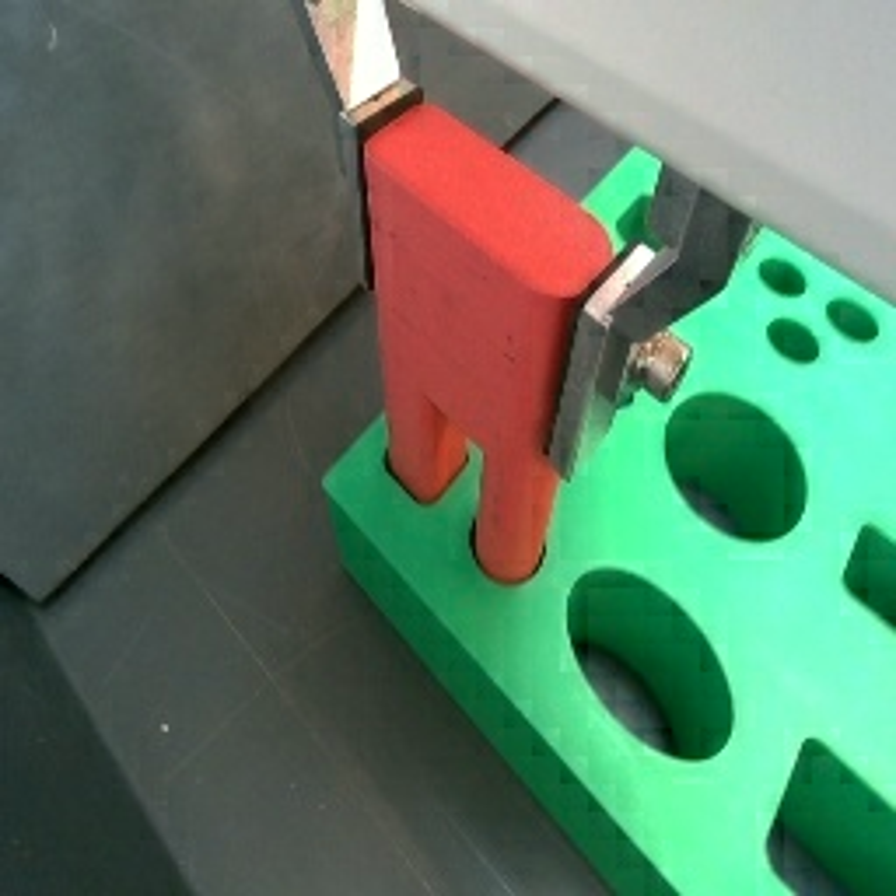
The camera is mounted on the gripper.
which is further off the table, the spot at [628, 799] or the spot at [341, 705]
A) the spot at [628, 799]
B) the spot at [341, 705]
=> A
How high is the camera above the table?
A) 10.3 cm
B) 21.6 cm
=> B
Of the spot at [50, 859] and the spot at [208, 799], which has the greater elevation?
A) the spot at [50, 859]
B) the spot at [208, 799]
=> A
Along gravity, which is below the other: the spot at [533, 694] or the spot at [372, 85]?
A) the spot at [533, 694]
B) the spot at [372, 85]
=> A
